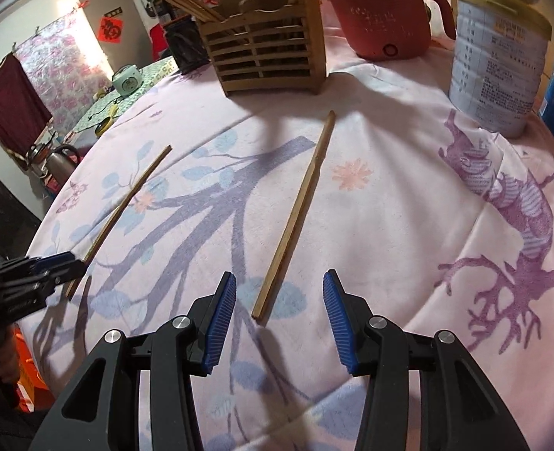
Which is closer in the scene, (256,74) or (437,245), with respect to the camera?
(437,245)

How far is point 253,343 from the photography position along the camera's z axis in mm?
129

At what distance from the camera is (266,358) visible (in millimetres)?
122

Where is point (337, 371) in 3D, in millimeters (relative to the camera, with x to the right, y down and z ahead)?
(33, 81, 110)

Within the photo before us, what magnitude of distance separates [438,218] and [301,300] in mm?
113

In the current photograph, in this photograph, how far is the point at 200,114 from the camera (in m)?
0.292

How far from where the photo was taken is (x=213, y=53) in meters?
0.247

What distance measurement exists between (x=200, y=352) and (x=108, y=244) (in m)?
0.198

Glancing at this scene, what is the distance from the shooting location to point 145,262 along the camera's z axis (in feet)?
0.579

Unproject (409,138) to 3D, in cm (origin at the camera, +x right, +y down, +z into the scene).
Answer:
(12.6, -8.2, 19.0)

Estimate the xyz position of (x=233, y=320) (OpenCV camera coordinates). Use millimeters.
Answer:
(-27, 60, 139)

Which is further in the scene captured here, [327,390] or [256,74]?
[256,74]

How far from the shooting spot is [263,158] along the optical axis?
212mm

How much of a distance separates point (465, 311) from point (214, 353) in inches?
5.61

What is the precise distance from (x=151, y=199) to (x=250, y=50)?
21.4 centimetres

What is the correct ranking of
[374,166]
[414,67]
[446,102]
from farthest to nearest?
[414,67]
[446,102]
[374,166]

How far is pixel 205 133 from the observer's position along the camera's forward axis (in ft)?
0.850

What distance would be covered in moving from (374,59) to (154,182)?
368 mm

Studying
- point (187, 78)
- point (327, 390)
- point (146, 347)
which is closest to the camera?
point (146, 347)

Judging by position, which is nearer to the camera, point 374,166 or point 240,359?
point 240,359

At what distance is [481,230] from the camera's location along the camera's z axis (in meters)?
0.128

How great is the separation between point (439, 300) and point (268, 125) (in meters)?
0.225

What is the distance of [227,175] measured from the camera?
21.0 centimetres
